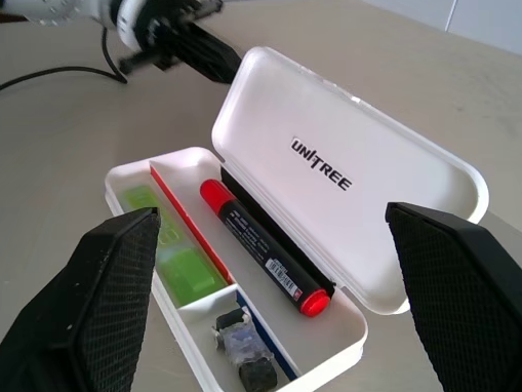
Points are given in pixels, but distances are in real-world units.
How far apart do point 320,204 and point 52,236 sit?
178 millimetres

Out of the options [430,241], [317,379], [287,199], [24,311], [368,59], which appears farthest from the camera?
[368,59]

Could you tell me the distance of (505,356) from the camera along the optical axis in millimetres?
63

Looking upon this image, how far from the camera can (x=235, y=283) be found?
23.9 centimetres

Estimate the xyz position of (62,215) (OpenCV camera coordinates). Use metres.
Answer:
(-0.142, 0.014, 0.281)

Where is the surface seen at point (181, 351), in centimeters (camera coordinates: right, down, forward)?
(-4.2, 8.3, 21.5)

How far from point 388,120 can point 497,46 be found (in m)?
0.478

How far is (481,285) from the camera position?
0.067 metres

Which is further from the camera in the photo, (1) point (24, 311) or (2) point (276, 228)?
(2) point (276, 228)

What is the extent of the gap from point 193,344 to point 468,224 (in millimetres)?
159

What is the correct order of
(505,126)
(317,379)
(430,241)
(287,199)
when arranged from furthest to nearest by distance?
(505,126)
(287,199)
(317,379)
(430,241)

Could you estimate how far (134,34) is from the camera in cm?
33.0

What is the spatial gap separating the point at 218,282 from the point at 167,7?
0.739 ft

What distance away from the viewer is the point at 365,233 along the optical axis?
230 mm

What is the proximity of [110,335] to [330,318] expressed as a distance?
18.6 centimetres

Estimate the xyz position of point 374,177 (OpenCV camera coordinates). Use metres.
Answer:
(0.064, -0.011, 0.231)

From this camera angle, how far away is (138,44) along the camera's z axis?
0.336 metres

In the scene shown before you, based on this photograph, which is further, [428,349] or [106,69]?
[106,69]

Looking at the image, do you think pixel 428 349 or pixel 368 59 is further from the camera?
pixel 368 59

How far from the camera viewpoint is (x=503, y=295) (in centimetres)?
6.4

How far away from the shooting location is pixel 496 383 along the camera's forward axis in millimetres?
64

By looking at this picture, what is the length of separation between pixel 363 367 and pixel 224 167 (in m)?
0.171

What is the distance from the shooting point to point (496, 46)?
591mm
